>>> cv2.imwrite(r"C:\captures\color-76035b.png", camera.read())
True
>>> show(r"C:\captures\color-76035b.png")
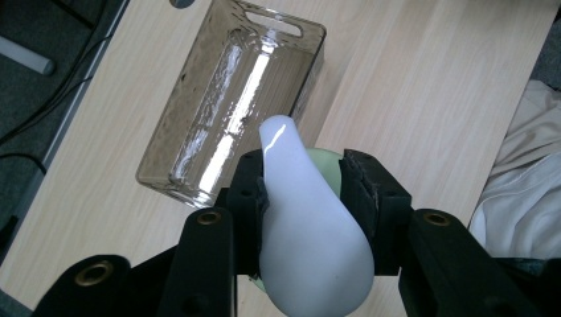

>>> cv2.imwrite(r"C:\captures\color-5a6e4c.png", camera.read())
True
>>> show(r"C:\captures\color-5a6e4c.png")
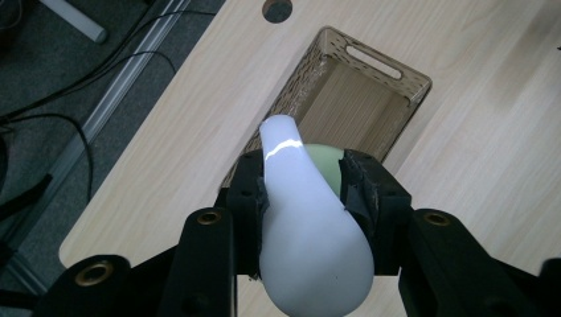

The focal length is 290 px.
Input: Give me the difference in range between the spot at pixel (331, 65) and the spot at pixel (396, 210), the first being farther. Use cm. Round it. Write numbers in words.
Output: thirty-six centimetres
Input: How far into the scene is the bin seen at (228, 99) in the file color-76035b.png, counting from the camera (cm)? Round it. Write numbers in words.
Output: forty-three centimetres
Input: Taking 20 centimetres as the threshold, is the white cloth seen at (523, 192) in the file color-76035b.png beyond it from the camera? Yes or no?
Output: yes
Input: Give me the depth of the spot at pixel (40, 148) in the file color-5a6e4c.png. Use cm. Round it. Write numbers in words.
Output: one hundred twenty-four centimetres
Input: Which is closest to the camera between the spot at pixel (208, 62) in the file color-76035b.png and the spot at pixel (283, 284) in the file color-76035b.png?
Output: the spot at pixel (283, 284) in the file color-76035b.png
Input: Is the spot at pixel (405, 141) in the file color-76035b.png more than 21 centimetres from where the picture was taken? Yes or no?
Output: yes
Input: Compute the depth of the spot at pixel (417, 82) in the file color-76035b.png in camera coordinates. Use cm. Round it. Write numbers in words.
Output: thirty-nine centimetres
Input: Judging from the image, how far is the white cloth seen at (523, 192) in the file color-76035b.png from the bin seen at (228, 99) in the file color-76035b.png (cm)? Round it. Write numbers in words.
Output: forty-three centimetres
